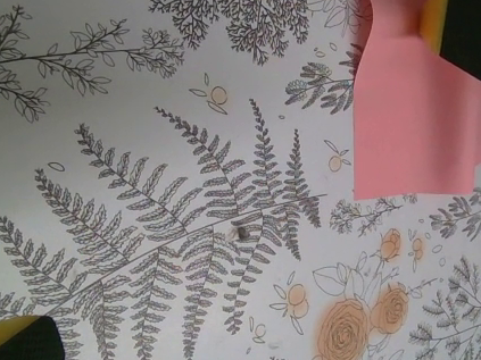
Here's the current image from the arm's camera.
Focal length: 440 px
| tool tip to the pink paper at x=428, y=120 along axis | 18cm |
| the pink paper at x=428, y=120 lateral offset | Right 9cm |
